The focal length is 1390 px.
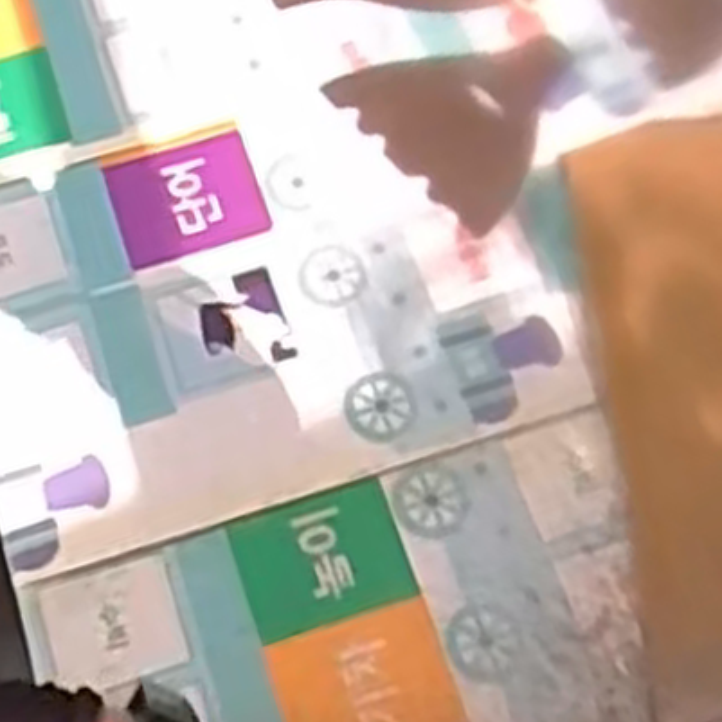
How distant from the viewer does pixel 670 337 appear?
2.510 ft

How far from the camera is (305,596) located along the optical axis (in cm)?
71.5

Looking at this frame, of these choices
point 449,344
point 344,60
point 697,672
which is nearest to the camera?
point 697,672

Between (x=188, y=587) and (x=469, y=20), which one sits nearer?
(x=188, y=587)

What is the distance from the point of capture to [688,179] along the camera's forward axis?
797mm

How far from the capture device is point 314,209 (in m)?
0.80

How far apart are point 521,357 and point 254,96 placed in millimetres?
228

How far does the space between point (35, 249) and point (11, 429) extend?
112 millimetres

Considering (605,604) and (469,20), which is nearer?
(605,604)

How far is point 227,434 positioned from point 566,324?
196 mm

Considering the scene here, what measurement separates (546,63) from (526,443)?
0.798 ft

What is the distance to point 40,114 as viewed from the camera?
2.719ft

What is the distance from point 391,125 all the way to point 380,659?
31.1 cm

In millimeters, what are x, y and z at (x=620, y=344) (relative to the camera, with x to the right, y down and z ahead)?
(141, -9, 766)

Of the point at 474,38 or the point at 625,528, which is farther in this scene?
the point at 474,38

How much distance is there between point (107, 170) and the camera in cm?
81.3

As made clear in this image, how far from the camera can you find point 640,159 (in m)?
0.80

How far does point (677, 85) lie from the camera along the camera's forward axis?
0.82 meters

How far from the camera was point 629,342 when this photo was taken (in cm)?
76.6

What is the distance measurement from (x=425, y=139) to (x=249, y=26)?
139mm

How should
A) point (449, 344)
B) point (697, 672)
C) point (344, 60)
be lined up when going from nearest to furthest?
point (697, 672) → point (449, 344) → point (344, 60)

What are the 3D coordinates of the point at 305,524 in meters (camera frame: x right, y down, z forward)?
(-0.029, 0.085, 0.730)

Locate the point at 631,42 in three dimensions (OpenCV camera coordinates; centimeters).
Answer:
(16.5, -19.5, 85.0)
